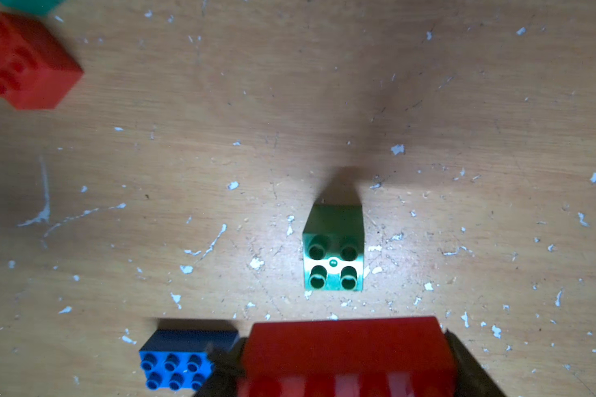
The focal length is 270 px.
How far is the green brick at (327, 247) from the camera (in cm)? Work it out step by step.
Actual span ≈ 2.9 cm
Opposite edges: (303, 247), (363, 248)
Apparent span = √((363 − 303)² + (248 − 247)²) = 60 px
Depth = focal length × actual span ÷ apparent span = 270 × 2.9 ÷ 60 = 13.1 cm
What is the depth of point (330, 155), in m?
0.164
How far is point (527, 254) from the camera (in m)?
0.177
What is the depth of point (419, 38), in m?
0.145
